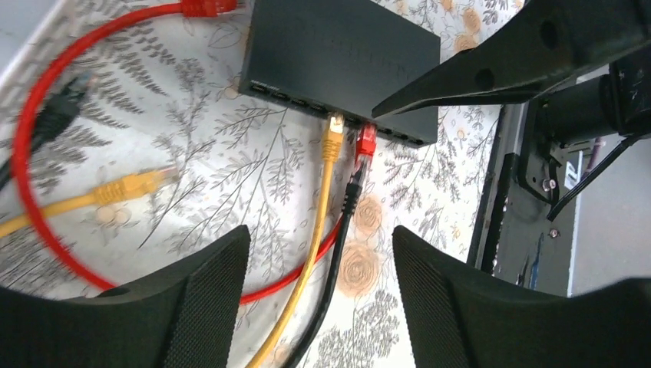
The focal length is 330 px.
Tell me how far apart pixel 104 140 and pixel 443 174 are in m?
0.261

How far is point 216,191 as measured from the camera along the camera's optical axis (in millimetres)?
207

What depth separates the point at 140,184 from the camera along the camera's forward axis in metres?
0.178

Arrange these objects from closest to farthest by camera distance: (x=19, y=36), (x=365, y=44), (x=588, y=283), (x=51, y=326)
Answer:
(x=51, y=326) → (x=19, y=36) → (x=365, y=44) → (x=588, y=283)

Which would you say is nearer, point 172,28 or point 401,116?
point 172,28

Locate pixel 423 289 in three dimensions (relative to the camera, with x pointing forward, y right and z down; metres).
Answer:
(0.105, 0.031, 0.032)

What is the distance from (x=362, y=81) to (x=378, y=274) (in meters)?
0.146

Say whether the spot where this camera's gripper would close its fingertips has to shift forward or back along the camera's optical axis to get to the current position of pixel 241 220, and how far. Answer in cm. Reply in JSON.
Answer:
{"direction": "forward", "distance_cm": 6.3}

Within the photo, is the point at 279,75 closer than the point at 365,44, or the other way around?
the point at 279,75

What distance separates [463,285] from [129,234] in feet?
0.577

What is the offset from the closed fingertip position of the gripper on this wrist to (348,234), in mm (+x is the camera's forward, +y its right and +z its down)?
(98, 18, 16)

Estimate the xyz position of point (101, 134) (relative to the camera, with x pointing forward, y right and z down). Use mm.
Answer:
(183, -126, -30)

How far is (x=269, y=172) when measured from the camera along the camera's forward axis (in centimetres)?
22.5

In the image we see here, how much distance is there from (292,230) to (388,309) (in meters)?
0.099

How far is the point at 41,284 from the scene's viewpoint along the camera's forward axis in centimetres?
16.2

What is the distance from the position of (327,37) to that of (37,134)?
181 mm

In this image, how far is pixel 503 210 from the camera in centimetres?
33.3

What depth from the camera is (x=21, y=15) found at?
0.156 m

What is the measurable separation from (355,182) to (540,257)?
247 millimetres

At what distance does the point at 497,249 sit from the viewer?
0.319 meters

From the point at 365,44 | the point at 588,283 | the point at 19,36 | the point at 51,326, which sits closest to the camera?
the point at 51,326

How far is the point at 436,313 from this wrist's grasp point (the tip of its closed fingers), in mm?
68

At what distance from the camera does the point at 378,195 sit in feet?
0.869

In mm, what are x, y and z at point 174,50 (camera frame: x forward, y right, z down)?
(208, -97, -87)

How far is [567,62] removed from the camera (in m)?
0.082

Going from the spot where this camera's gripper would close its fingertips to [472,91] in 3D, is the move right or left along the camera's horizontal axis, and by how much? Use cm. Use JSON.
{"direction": "right", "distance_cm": 5.6}
